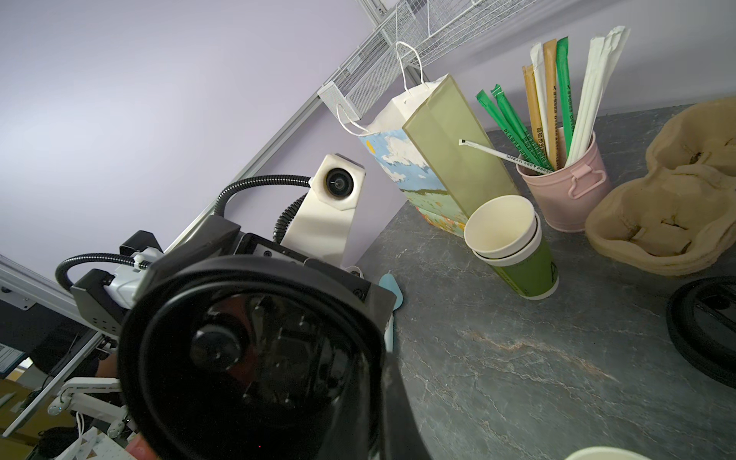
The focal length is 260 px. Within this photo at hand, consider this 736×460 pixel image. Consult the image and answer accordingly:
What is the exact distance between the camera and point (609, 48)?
28.7 centimetres

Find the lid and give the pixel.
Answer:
(246, 359)

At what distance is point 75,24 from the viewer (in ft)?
1.686

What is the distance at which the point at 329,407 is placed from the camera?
10.1cm

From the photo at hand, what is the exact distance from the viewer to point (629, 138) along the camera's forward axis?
1.381ft

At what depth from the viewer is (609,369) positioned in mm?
271

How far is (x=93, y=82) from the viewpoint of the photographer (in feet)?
1.757

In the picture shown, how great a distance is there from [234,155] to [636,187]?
2.486 ft

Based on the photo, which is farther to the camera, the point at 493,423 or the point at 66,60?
the point at 66,60

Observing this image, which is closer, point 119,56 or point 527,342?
point 527,342

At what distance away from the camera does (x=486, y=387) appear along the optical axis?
1.112 feet

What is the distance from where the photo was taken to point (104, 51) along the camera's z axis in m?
0.535

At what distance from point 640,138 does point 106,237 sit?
1051mm

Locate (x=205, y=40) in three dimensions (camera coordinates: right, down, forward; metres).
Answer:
(-0.387, -0.392, 0.596)

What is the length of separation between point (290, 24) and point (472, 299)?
741 millimetres

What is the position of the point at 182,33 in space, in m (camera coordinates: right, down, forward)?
(-0.427, -0.396, 0.579)

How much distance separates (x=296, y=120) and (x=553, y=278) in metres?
0.634

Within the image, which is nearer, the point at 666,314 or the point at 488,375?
the point at 666,314
